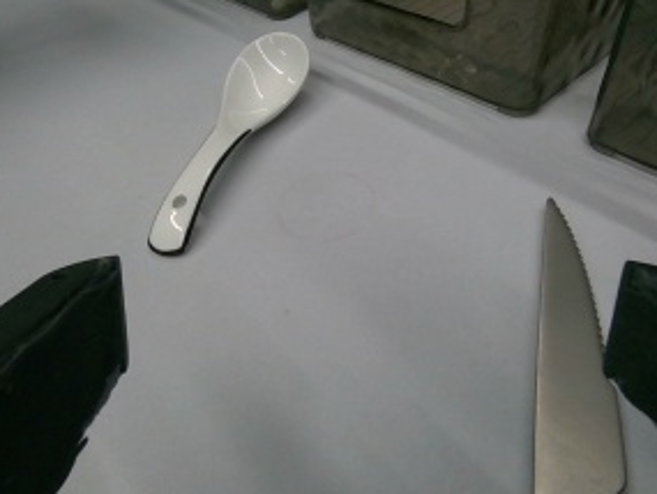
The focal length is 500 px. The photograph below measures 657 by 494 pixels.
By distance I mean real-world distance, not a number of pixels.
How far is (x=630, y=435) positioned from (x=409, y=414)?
0.06 meters

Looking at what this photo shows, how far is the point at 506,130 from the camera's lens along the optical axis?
8.50 inches

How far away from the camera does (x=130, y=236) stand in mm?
202

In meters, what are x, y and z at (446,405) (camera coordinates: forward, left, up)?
(0.141, -0.032, -0.044)

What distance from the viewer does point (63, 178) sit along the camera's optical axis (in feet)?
0.77

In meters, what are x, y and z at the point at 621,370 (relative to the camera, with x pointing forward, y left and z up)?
(0.082, -0.047, -0.020)

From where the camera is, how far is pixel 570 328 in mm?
150

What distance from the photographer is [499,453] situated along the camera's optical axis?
0.429ft

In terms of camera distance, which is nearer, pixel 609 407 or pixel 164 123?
pixel 609 407

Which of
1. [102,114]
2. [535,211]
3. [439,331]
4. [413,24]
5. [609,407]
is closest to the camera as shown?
[609,407]

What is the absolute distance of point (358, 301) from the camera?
167mm

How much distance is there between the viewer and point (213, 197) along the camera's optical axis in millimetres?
211

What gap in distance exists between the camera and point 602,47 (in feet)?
0.77

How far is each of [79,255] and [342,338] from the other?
0.11 m

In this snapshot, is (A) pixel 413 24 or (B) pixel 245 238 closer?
(B) pixel 245 238

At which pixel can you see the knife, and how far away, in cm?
(570, 375), 14.0 cm

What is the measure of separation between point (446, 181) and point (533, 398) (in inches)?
3.58

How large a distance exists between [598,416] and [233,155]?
172mm
